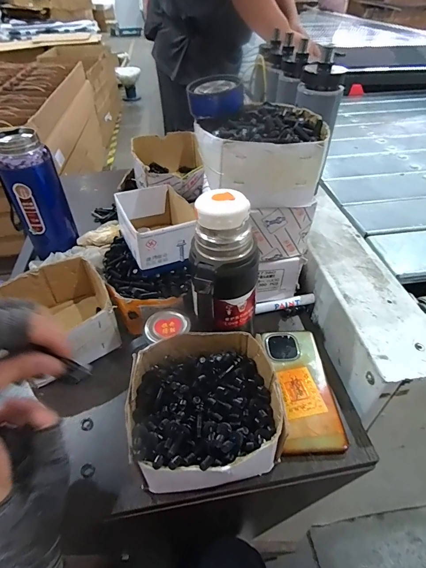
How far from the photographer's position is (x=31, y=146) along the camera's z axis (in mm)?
476

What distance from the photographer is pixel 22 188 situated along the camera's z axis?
1.598 feet

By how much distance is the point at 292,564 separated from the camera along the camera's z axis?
0.785 m

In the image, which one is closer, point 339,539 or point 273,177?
point 273,177

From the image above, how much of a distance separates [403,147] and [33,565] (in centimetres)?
101.9

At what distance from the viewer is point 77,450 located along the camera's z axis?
36.5cm

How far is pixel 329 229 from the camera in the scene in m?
0.564

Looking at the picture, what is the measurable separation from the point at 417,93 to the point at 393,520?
4.357 feet

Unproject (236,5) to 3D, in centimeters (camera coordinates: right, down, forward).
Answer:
(6.6, -78.8, 93.1)

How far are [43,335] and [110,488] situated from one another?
20.3 cm

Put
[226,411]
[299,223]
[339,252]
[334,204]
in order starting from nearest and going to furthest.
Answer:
[226,411] < [299,223] < [339,252] < [334,204]

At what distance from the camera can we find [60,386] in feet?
1.399

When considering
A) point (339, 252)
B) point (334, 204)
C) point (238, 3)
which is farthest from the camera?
point (238, 3)

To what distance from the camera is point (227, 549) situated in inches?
18.02

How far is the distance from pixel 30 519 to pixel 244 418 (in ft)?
0.649

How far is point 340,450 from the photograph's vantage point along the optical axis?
35.9cm

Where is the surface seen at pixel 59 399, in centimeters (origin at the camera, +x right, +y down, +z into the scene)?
(-18.9, 14.3, 40.6)

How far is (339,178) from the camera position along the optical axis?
0.698 meters

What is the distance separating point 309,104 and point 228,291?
391 millimetres

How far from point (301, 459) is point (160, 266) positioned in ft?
0.937

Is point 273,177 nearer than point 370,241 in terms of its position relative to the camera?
Yes

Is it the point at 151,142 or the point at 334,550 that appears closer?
the point at 151,142

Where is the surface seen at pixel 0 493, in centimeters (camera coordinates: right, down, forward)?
(-17.1, 16.8, 26.4)
